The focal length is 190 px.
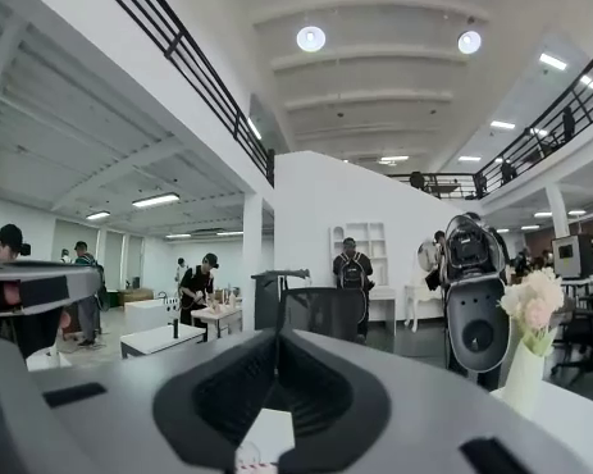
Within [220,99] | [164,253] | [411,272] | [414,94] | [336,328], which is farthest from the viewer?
[164,253]

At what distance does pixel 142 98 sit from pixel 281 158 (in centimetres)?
364.0

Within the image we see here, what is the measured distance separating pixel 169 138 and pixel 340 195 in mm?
3236

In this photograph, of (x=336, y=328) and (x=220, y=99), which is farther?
(x=220, y=99)

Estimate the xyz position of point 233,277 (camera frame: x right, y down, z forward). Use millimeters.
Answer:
(-2263, 1480, 6702)

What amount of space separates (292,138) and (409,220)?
5462 mm

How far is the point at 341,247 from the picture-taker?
3.728 metres

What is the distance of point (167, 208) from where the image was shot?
14.449ft

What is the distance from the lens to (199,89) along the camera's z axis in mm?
1884

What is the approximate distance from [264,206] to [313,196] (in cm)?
106.8

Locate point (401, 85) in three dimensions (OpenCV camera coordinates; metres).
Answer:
(3.537, -4.895, 5.007)

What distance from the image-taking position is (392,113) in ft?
20.228

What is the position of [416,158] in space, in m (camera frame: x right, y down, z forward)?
(6.361, -4.065, 9.001)

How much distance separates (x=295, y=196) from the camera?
13.895ft

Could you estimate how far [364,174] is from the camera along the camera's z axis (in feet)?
13.087

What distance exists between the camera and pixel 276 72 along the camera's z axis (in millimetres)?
4726

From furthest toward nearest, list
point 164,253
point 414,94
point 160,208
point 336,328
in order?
1. point 164,253
2. point 414,94
3. point 160,208
4. point 336,328

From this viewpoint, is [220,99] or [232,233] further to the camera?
[232,233]

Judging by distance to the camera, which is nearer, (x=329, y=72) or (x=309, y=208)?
(x=309, y=208)

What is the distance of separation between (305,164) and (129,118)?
11.514ft

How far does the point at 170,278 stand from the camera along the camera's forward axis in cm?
656.8

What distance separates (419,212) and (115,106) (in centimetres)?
511.4

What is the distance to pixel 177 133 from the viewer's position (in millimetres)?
1585
